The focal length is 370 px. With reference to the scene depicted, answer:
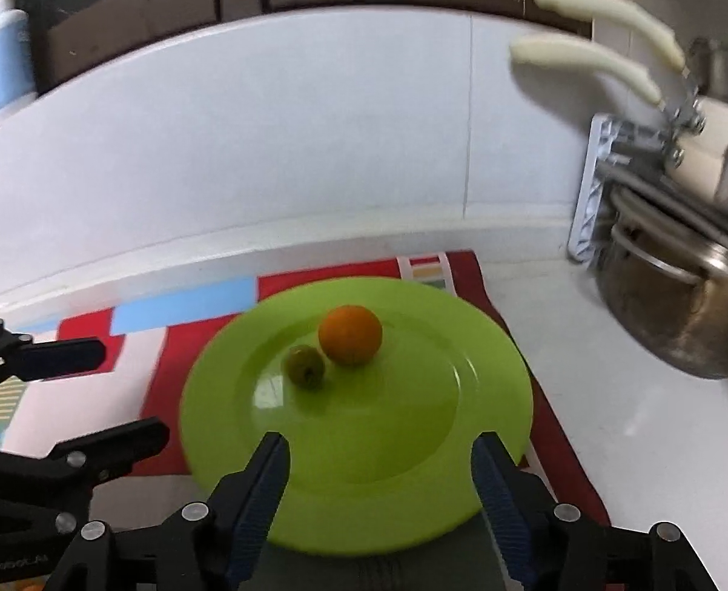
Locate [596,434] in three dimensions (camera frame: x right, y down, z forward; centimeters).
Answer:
(14.9, 8.6, 19.3)

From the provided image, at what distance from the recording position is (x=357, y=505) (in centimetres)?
16.2

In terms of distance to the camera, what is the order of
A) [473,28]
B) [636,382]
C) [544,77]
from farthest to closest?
[544,77] > [473,28] > [636,382]

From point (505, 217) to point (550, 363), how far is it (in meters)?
0.164

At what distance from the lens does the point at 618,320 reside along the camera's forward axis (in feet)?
0.922

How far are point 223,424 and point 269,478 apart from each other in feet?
0.434

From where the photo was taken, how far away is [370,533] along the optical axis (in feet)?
0.477

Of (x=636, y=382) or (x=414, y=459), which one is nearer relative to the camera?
(x=414, y=459)

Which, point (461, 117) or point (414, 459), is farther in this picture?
point (461, 117)

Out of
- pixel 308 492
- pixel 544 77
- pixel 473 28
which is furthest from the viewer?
pixel 544 77

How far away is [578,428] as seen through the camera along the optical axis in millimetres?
199

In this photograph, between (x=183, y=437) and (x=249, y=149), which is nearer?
(x=183, y=437)

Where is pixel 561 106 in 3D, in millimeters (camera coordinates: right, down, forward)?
(188, -190, 294)

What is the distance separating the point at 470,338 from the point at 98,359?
239mm

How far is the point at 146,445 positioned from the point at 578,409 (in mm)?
251

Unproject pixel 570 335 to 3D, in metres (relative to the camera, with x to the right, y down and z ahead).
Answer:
(0.170, 0.029, 0.274)

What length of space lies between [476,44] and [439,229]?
0.179 meters

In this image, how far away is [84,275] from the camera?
315mm

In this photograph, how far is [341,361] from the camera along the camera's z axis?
247mm

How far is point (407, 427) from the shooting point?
208mm

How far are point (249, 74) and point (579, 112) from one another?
12.05 inches

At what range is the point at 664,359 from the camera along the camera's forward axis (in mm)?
235

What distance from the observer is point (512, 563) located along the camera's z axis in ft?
0.215
